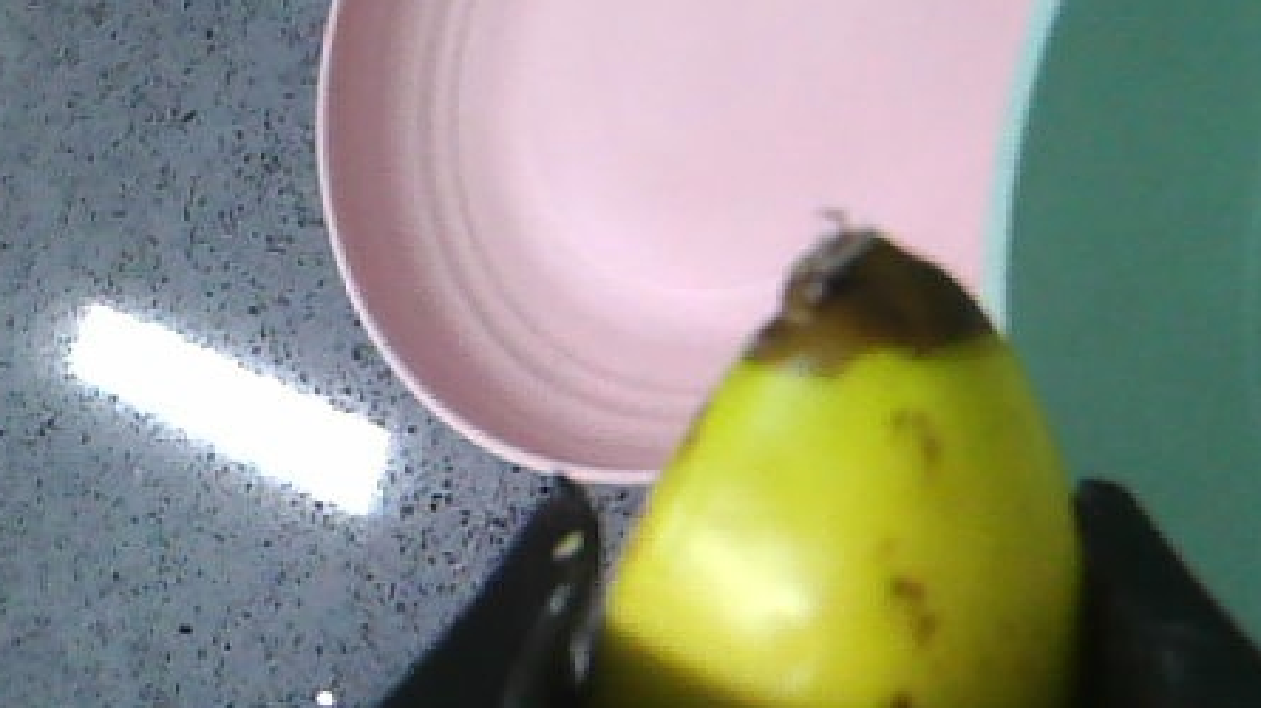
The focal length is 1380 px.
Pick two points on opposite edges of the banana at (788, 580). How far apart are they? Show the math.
True size ≈ 3.0 cm
Opposite edges: (619, 567), (1076, 603)
Size in pixels = √((1076 - 619)² + (603 - 567)²) = 458 px
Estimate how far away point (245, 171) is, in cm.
37.1
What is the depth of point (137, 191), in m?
0.39
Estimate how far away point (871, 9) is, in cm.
27.6
